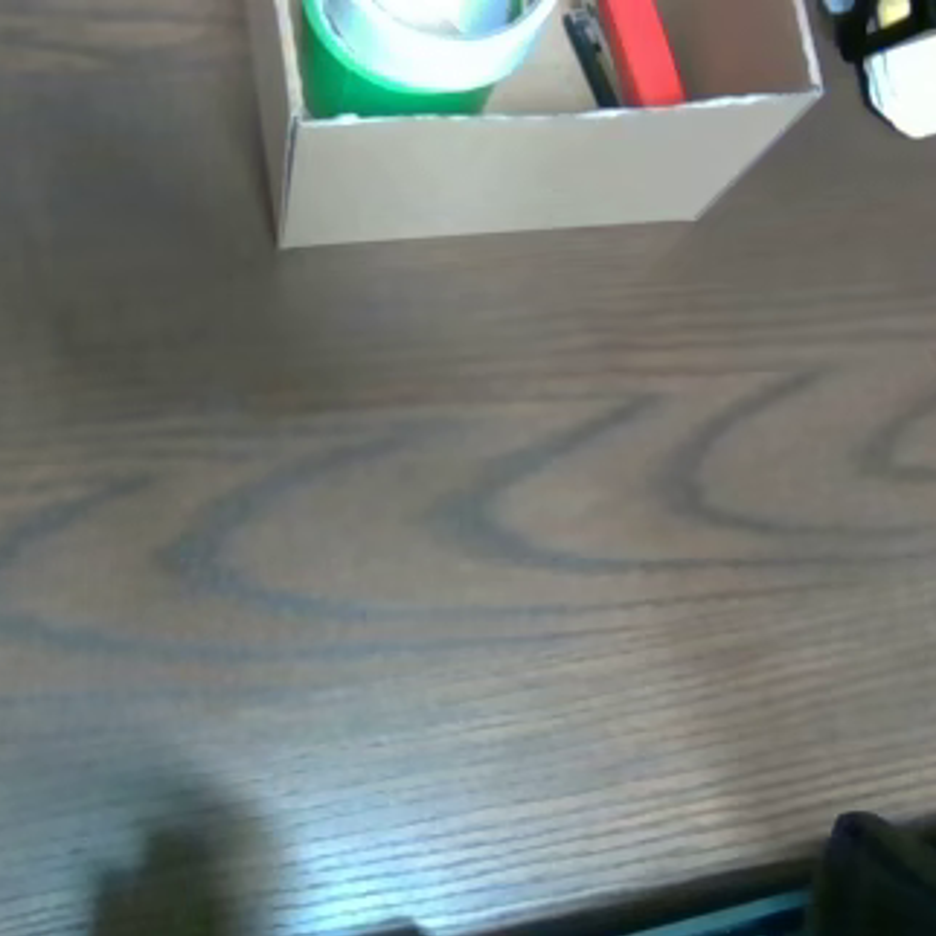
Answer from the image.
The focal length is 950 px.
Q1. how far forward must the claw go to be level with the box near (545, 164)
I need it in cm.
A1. Roughly 30.2 centimetres.

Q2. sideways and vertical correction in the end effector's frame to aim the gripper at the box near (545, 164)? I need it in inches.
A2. It's 2.5 inches right and 1.5 inches up in the gripper's frame.

